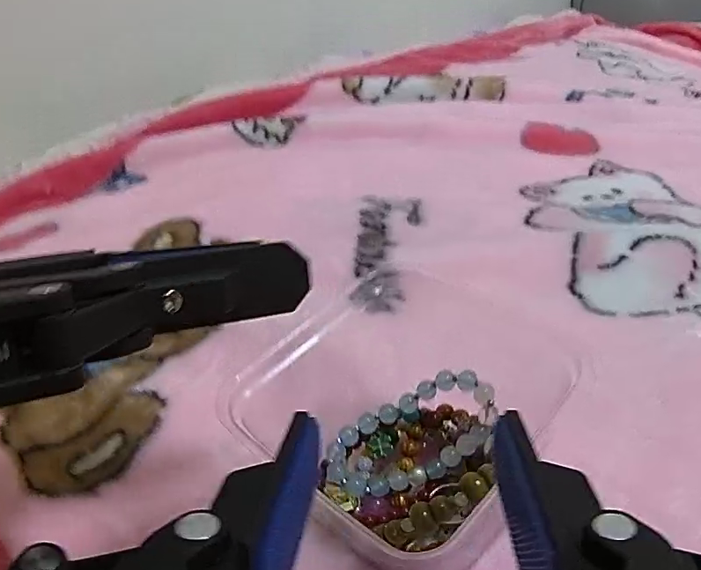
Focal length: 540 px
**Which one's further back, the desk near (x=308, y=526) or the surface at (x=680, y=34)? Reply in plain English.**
I don't see any desk in this image.

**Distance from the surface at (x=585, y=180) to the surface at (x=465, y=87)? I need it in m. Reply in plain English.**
My estimate is 0.286 metres.

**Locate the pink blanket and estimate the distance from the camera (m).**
(x=670, y=443), 0.205 metres

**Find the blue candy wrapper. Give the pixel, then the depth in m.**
I can't find the blue candy wrapper in this picture.

